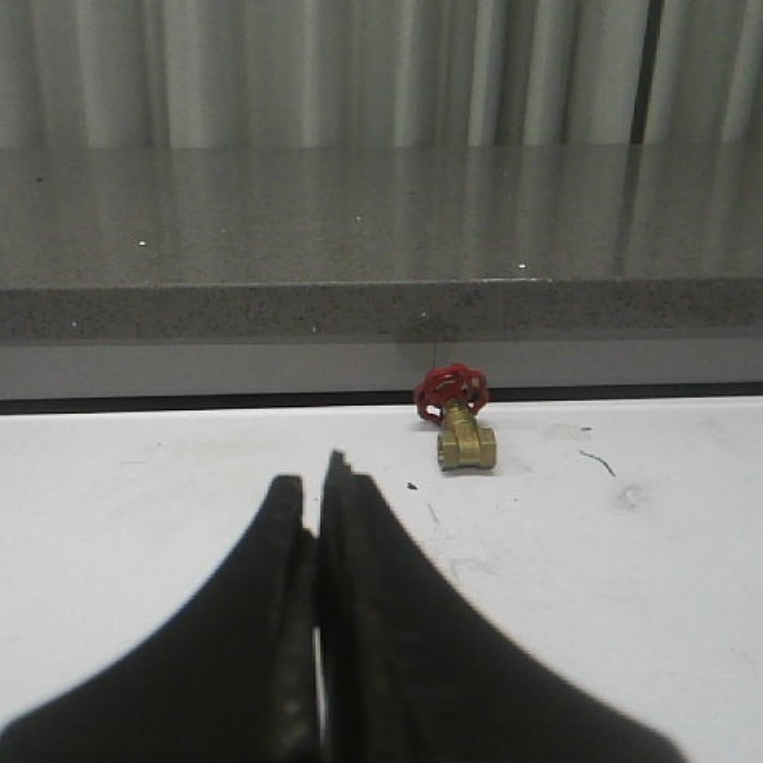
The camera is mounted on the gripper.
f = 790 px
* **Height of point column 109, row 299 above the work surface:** 83 mm
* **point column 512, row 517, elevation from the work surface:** 0 mm
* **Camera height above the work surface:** 263 mm
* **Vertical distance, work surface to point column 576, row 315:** 66 mm
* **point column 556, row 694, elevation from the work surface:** 210 mm
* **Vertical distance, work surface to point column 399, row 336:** 52 mm
